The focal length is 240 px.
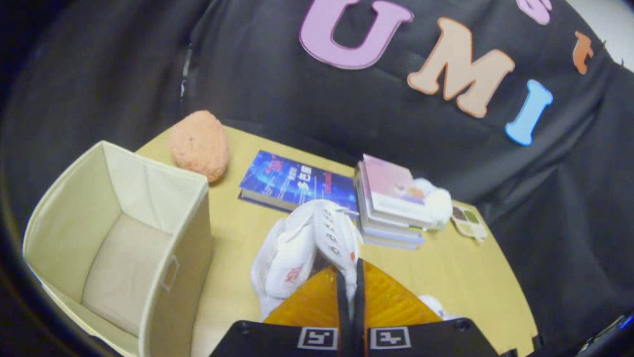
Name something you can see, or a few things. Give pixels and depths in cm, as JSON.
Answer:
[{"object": "small tray", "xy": [468, 221], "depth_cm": 65.5}, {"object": "wooden table", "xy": [457, 280], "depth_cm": 44.3}, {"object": "fuzzy orange ball", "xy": [199, 145], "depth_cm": 45.7}, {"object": "blue book", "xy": [298, 183], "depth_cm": 54.2}]

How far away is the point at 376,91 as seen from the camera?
0.718 m

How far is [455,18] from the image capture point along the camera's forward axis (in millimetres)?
508

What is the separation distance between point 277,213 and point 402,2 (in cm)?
79.8

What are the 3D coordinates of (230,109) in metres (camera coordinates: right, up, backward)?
(-0.322, 0.279, -0.790)

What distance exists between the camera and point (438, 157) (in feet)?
2.712

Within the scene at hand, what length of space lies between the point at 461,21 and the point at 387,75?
368 millimetres

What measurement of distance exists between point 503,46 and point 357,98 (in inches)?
24.50

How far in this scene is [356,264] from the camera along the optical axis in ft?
0.447

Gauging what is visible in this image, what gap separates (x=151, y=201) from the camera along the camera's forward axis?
29.4 centimetres

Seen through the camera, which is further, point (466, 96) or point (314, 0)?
point (466, 96)

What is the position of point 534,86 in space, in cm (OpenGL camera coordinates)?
(85.3, 43.6, -57.7)

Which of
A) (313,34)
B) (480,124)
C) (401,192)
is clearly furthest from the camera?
(480,124)

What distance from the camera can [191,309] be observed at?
23.3 cm

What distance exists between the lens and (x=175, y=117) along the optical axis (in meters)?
0.747

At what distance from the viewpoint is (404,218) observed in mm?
483

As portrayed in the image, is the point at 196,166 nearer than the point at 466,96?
Yes

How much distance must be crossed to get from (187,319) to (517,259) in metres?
1.243
